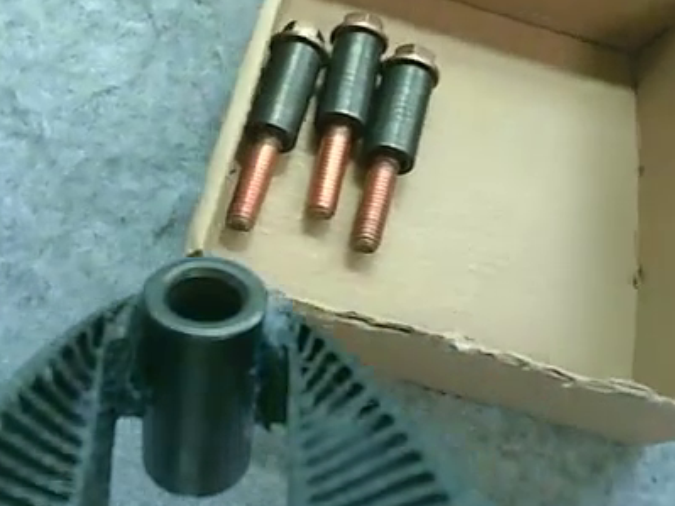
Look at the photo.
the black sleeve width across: 0.7 inches
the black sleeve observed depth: 4.5 inches
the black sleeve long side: 1.5 inches
